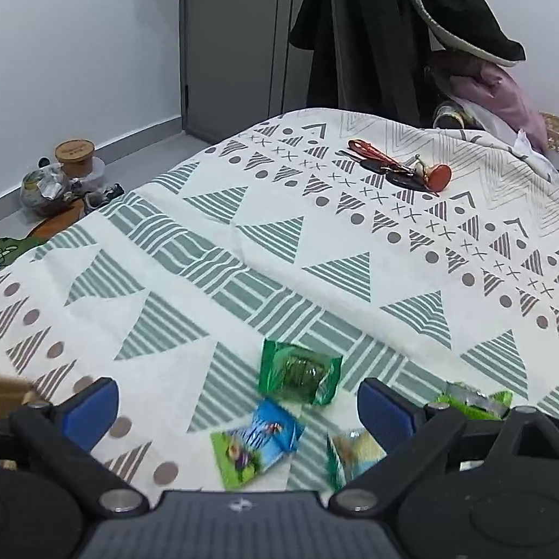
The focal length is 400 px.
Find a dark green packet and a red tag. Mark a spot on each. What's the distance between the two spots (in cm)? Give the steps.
Dark green packet: at (299, 371), depth ≈ 27.0 cm
Red tag: at (438, 177), depth ≈ 48.0 cm
Difference across the image ≈ 30.5 cm
Depth difference = 48.0 − 27.0 = 21.0 cm
Distance = √(difference across the image² + depth difference²) = √(30.5² + 21.0²) = 37.0 cm
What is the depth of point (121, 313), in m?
0.340
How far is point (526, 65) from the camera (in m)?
0.691
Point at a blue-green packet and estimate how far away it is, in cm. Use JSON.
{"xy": [255, 439], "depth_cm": 23.7}
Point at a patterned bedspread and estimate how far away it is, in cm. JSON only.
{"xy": [297, 249], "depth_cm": 40.1}
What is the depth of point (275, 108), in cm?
132.7
